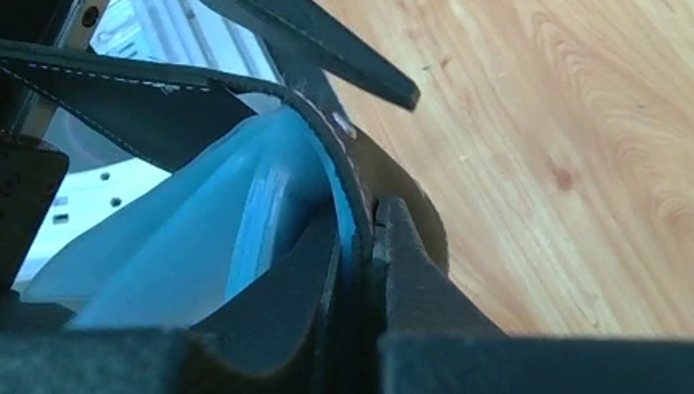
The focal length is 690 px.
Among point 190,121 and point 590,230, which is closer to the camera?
point 190,121

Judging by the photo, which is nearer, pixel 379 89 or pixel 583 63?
pixel 379 89

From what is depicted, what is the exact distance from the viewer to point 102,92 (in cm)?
14.6

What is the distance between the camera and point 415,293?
0.302 feet

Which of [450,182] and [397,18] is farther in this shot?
[397,18]

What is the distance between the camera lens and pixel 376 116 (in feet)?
1.766

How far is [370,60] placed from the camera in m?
0.152

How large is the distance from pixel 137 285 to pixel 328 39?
0.203 feet

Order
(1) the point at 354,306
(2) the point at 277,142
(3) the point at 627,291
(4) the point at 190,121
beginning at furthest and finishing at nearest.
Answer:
(3) the point at 627,291
(4) the point at 190,121
(2) the point at 277,142
(1) the point at 354,306

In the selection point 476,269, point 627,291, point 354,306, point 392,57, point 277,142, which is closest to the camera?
point 354,306

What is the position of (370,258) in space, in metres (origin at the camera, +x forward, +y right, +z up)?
(0.108, 0.004, -0.009)

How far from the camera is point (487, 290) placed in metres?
0.479

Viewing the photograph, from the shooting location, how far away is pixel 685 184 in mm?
451

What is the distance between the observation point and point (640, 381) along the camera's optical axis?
3.3 centimetres

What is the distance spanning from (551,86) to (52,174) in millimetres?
396

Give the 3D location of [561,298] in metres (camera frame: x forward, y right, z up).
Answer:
(0.461, 0.143, -0.067)

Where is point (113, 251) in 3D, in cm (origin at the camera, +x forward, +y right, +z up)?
(13.6, -4.4, -1.0)

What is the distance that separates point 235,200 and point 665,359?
98 mm

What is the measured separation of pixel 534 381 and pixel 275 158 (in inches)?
3.62

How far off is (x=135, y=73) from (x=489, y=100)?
405 millimetres

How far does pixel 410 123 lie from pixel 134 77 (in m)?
0.402

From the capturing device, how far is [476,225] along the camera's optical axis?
492mm

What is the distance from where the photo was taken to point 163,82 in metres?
0.135
